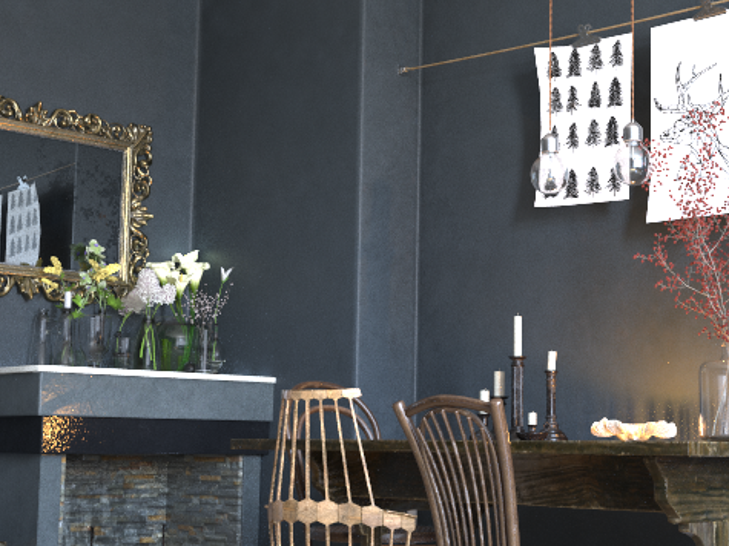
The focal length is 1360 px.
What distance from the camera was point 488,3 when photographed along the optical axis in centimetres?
510

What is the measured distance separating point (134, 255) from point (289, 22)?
115 centimetres

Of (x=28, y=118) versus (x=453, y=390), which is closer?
(x=453, y=390)

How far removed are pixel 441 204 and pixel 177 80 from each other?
4.71ft

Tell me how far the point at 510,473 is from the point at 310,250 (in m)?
2.55

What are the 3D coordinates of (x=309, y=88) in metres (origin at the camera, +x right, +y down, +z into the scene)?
(-0.21, -0.73, 5.39)

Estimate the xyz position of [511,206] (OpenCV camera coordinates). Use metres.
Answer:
(0.53, -0.24, 4.91)

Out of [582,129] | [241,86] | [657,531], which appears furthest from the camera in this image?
[241,86]

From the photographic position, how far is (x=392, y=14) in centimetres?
528

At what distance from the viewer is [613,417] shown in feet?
14.6

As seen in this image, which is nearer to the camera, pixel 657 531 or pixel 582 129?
pixel 657 531

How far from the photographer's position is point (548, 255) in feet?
15.6

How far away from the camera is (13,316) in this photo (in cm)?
536

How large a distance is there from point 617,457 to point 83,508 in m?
2.86

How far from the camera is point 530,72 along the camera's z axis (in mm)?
4899

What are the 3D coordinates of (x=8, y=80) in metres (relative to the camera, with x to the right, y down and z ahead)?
(-1.37, -0.75, 5.43)

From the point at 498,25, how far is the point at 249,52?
3.89ft

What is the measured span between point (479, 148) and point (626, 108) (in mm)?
780

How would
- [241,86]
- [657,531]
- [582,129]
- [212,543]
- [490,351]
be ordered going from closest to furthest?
[657,531], [582,129], [490,351], [212,543], [241,86]

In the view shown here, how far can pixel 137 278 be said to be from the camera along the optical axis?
569 centimetres

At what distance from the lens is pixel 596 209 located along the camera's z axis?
460 cm

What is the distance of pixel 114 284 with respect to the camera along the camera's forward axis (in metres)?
5.61
